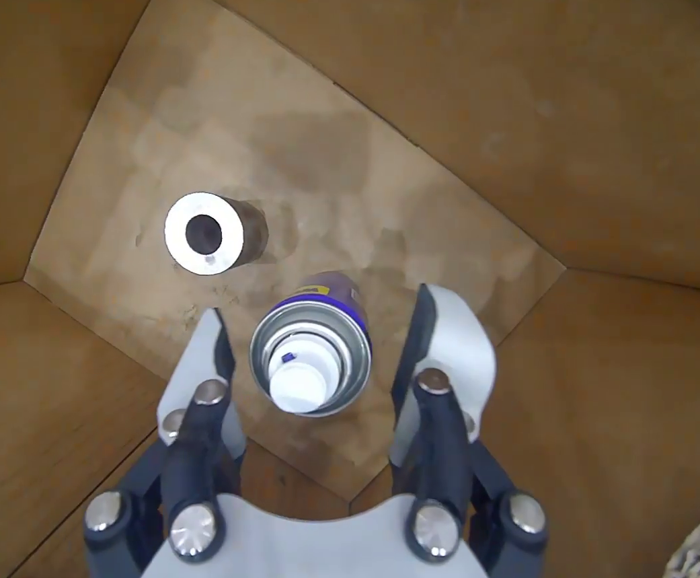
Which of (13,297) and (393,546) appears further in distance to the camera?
(13,297)

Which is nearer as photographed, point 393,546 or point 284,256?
point 393,546

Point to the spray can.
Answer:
[313,356]

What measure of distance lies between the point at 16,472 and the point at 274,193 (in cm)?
18.9

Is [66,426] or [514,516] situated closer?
[514,516]

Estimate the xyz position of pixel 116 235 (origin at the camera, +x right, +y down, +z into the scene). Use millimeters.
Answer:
(-155, -35, 202)

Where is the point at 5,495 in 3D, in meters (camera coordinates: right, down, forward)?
(-0.147, 0.089, 0.119)

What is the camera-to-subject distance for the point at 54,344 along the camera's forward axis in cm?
19.0

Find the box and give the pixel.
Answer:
[516, 107]

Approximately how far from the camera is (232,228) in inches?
5.88

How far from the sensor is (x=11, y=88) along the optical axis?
0.132 m

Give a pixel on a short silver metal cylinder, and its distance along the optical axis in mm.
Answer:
(207, 231), 154 mm

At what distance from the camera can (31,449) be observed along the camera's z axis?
5.50 inches

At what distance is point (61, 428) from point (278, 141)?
0.652 feet

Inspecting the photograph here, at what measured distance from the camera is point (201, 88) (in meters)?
0.187

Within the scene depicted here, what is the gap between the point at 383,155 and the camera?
0.198m

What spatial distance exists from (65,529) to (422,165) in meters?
0.257

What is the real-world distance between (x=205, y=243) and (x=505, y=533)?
0.502 feet

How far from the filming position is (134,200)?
0.651 ft

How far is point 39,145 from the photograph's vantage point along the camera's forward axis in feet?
0.543
